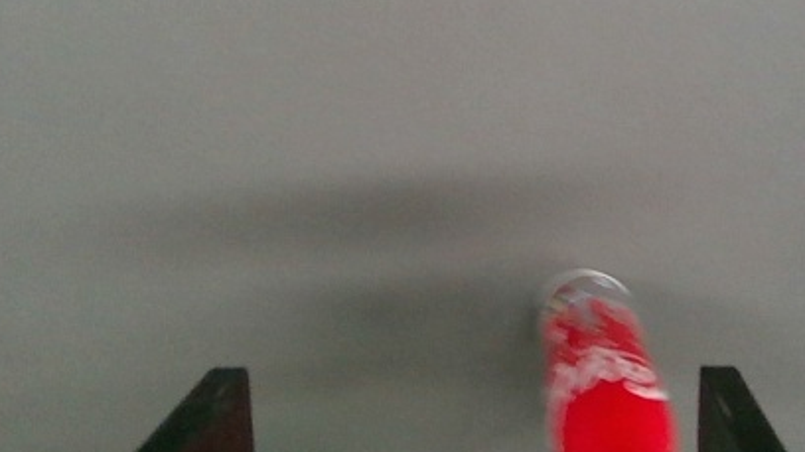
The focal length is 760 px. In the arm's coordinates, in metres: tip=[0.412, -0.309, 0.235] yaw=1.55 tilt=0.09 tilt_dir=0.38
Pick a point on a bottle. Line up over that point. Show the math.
Bottle: pixel (608, 413)
Going straight down, the gripper lands at: (479, 120)
Error right in the image ≈ 0.049 m
Error up in the image ≈ -0.093 m
Image right, in the arm's axes = (cos(yaw), sin(yaw)) = (cos(1.55), sin(1.55)) = (0.021, 1.000)
Image up, in the arm's axes = (-sin(yaw), cos(yaw)) = (-1.000, 0.021)
Move = error right · image right + error up · image up = 0.049 · (0.021, 1.000) + (-0.093) · (-1.000, 0.021) = (0.094, 0.047) m
Target = tip + move = (0.412, -0.309) + (0.094, 0.047) = (0.506, -0.262) m
Length of the move = √(0.094² + 0.047²) = 0.105 m
Lined up before the move (within 0.02 m)? 0.105 ≥ 0.02, so no
